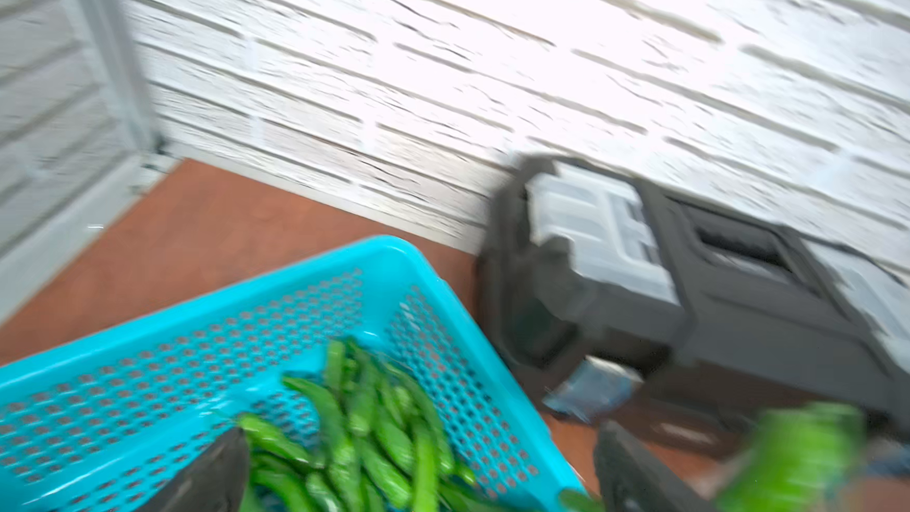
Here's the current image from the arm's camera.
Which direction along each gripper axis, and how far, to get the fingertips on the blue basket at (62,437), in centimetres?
24.7 cm to the left, then 13.3 cm down, then 9.2 cm forward
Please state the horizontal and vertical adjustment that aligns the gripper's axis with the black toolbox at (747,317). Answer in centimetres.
24.3 cm to the right, then 8.3 cm down
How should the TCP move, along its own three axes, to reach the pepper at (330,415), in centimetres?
8.0 cm to the left, then 16.8 cm down, then 13.5 cm forward
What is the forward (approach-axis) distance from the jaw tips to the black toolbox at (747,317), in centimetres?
14.8 cm
